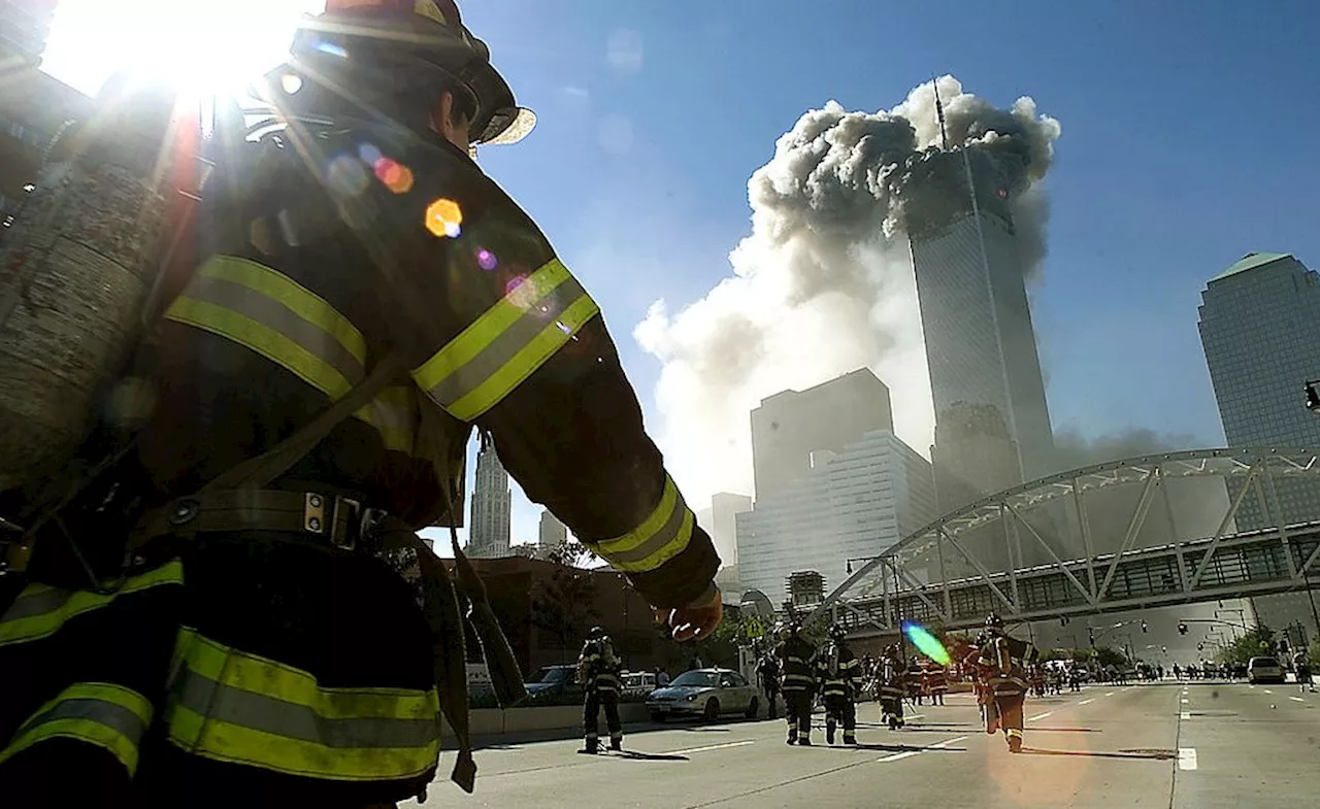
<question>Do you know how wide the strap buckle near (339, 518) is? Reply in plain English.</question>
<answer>0.06 m wide.</answer>
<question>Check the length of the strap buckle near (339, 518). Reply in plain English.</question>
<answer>Roughly 0.10 m at its longest.</answer>
